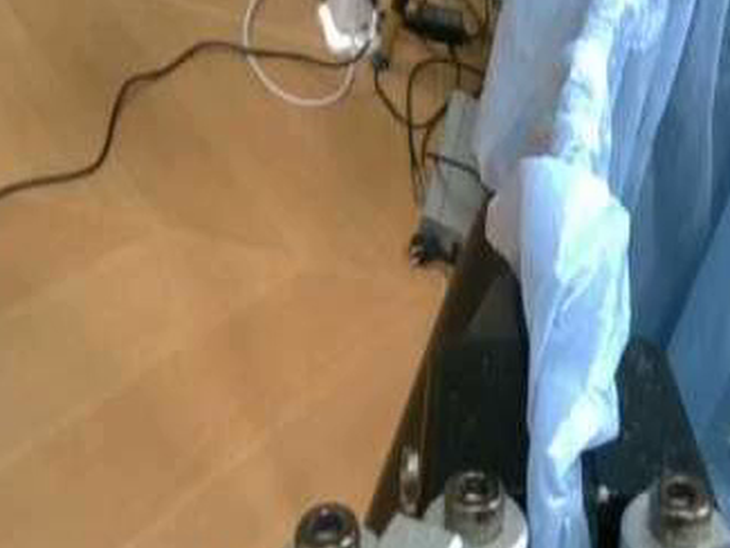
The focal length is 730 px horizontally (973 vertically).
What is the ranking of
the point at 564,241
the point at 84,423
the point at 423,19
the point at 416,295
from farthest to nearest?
the point at 423,19 > the point at 416,295 > the point at 84,423 > the point at 564,241

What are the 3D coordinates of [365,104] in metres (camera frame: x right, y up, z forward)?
(0.006, 0.213, 1.243)

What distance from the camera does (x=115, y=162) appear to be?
1069 millimetres

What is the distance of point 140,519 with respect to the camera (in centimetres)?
82.0

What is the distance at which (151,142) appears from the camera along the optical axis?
1102mm

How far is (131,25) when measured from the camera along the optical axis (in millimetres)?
1220

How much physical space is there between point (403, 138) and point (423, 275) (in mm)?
224

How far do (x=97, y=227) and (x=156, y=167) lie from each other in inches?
4.48

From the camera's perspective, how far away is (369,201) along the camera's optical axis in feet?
3.711

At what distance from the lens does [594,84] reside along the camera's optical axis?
107 mm

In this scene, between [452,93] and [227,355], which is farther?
[452,93]

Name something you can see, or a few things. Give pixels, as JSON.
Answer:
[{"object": "light-blue bag", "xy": [573, 340]}]

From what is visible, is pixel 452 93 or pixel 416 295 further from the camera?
pixel 452 93

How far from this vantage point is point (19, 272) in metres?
0.949

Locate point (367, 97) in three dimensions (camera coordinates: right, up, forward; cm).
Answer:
(1.0, 22.3, 125.4)

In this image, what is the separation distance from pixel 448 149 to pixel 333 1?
29.3cm

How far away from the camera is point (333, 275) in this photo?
104.4cm

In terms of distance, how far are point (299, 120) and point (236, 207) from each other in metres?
0.182
